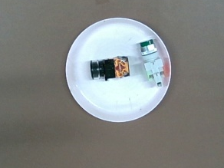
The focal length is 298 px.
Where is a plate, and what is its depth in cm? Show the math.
Position in the image: (89, 103)
Endpoints: (65, 70), (171, 70)
Span in the image = 171 − 65 = 106 px
Actual span ≈ 18.6 cm
Distance = focal length × actual span / span in the image = 298 × 18.6 / 106 = 52.3 cm
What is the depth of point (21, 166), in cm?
58.0
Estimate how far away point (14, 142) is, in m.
0.571
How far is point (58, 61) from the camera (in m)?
0.540
